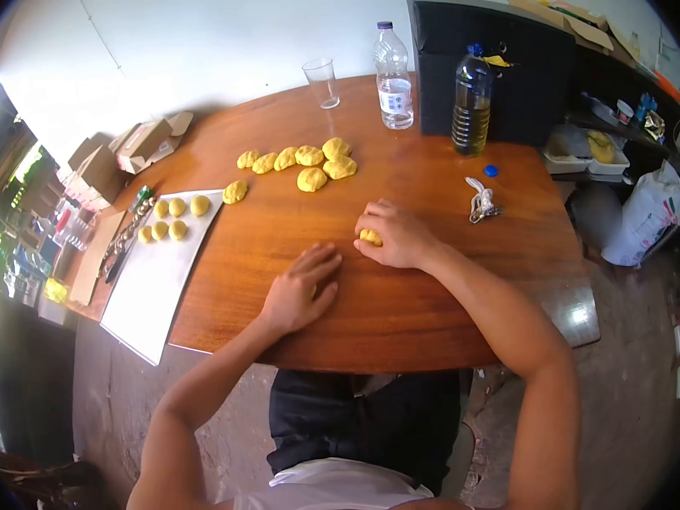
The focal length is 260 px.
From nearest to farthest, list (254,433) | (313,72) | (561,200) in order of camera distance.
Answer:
(561,200) < (313,72) < (254,433)

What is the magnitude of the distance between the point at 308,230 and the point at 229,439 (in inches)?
45.38

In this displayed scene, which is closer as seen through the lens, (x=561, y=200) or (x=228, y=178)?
(x=561, y=200)

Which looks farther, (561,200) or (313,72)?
(313,72)

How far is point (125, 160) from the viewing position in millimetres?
699

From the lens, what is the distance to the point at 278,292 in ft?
1.236

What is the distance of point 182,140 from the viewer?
33.67 inches

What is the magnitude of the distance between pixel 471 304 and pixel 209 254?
50.1 centimetres

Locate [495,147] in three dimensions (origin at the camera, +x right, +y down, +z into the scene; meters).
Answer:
(0.378, -0.259, 0.514)

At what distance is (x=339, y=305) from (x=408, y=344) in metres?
0.118

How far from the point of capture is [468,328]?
13.44 inches

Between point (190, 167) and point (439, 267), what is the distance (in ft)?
2.592

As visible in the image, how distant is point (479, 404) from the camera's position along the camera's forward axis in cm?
80.3

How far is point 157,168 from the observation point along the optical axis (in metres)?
0.807

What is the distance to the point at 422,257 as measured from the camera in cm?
36.1

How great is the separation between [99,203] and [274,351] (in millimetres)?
1148

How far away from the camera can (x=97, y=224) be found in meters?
0.785

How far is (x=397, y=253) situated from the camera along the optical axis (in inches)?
14.76

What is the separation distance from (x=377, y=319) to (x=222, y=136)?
0.768 meters

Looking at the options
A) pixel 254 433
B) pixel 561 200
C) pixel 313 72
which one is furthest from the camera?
pixel 254 433

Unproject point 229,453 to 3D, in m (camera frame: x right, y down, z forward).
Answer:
(-0.526, 0.965, 0.912)

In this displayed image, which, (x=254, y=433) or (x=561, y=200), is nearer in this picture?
(x=561, y=200)

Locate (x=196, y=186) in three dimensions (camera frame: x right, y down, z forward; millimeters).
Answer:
(-408, -196, 650)
